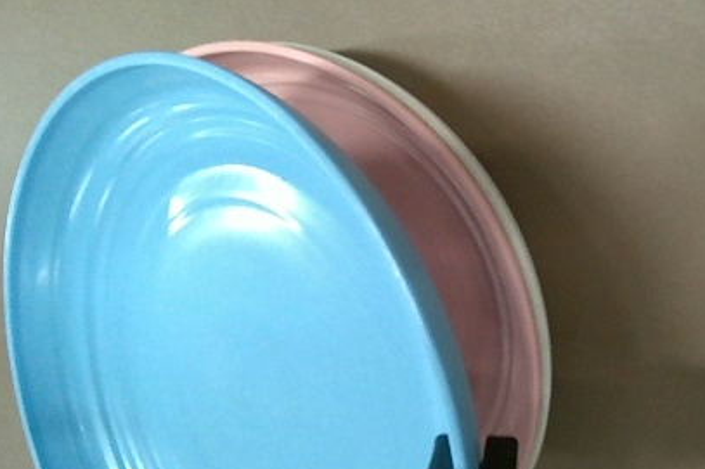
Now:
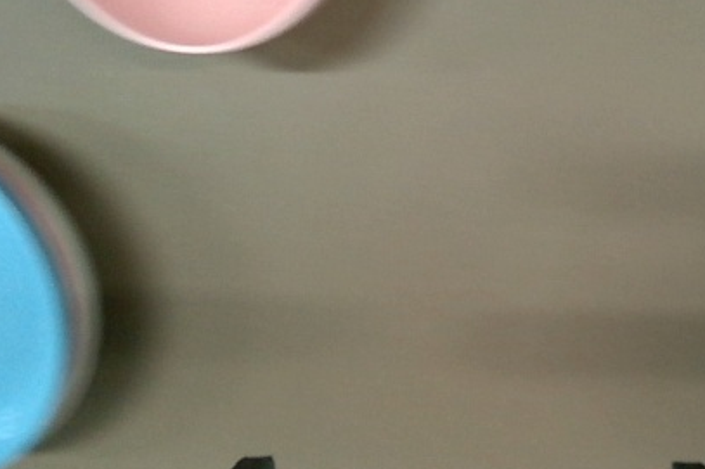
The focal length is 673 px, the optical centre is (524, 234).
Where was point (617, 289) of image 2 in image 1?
out of view
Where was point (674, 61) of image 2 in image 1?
out of view
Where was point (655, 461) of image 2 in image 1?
out of view
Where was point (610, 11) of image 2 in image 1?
out of view
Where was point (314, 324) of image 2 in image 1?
out of view
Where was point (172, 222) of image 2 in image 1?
[647, 178]
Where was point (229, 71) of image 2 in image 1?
out of view
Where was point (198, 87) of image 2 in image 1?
out of view
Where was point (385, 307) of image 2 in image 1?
out of view
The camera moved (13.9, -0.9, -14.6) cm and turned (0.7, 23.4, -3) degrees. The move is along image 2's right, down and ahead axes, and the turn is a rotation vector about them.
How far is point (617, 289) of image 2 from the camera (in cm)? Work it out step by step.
Match in image 1: out of view, so can't triangulate
Estimated depth ≈ 34.8 cm
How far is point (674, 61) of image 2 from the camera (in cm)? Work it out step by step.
Match in image 1: out of view, so can't triangulate
Estimated depth ≈ 32.1 cm
